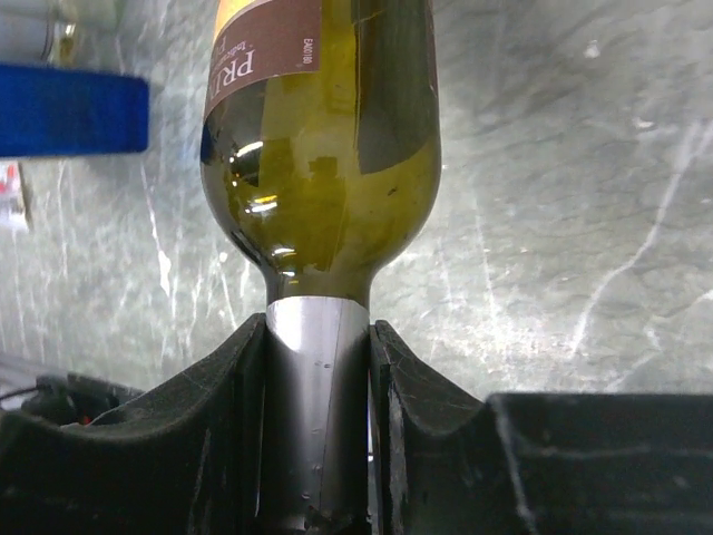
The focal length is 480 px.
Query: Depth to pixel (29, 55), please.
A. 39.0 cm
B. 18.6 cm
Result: A
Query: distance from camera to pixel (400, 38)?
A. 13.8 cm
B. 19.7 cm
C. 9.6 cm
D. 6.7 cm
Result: A
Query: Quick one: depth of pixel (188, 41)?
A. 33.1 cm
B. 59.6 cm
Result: A
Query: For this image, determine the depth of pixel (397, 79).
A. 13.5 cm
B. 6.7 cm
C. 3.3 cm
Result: A
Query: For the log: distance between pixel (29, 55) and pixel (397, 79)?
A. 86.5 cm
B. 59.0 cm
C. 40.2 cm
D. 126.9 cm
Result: C
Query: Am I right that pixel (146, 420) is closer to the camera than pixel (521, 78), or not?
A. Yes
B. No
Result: A
